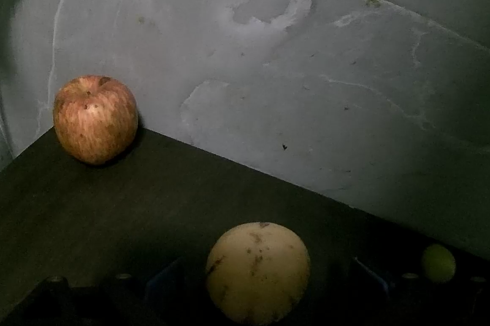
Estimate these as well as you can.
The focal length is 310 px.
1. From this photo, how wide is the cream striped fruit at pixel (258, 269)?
0.047 m.
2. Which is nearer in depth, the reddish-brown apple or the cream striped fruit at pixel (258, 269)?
The cream striped fruit.
